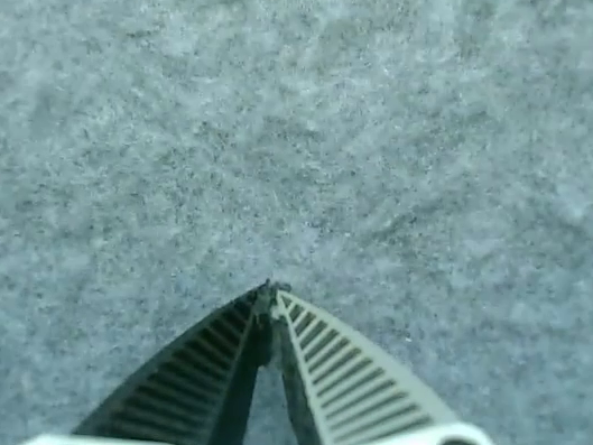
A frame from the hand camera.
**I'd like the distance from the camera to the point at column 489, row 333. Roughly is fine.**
0.13 m

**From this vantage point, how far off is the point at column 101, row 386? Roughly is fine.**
0.14 m

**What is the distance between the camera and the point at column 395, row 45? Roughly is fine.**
0.14 m

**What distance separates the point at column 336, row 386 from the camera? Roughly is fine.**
0.09 m

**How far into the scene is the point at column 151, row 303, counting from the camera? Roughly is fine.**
0.14 m

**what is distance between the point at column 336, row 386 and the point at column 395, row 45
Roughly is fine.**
0.10 m

